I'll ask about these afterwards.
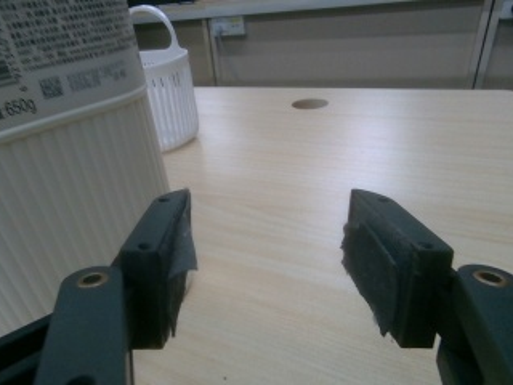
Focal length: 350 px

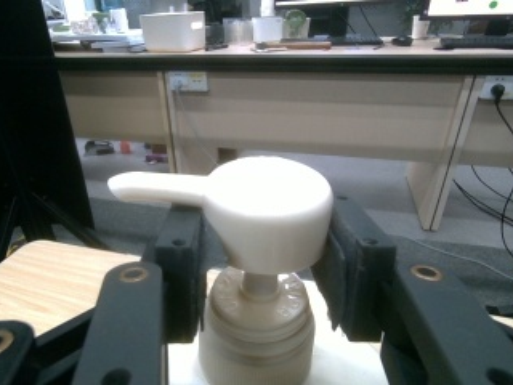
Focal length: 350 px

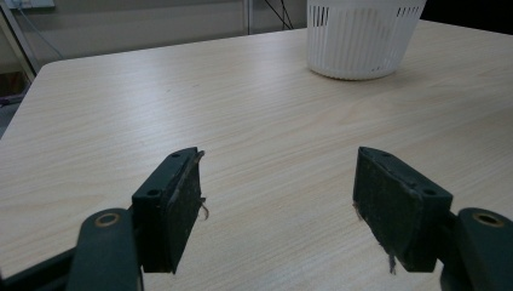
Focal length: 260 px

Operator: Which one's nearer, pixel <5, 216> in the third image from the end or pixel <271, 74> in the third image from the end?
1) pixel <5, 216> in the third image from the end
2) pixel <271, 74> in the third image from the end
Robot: 1
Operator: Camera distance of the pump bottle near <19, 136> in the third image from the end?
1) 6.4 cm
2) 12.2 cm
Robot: 2
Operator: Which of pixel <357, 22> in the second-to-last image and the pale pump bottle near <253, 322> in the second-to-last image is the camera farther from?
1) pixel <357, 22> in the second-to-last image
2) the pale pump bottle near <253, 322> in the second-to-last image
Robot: 1
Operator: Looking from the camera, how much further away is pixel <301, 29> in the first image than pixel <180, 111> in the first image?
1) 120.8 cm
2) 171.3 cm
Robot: 1
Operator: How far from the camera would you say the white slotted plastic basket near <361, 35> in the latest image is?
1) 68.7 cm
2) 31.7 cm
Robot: 2
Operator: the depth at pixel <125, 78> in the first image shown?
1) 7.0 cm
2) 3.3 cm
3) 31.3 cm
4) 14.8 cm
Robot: 4
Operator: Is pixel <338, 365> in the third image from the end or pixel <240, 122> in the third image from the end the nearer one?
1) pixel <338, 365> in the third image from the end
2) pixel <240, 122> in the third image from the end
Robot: 1
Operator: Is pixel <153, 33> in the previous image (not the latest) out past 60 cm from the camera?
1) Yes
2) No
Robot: 1
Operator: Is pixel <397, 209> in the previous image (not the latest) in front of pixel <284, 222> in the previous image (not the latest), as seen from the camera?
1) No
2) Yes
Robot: 1
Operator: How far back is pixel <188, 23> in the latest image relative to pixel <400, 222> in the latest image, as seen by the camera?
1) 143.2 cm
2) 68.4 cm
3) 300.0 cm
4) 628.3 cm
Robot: 1
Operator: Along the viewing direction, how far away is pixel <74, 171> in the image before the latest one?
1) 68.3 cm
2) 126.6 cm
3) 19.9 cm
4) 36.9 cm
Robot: 2
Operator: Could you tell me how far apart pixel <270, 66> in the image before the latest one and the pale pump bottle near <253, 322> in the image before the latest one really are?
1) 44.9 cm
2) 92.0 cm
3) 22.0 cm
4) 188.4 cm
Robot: 2
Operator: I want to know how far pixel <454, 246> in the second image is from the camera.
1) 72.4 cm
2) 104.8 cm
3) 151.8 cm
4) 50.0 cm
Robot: 3
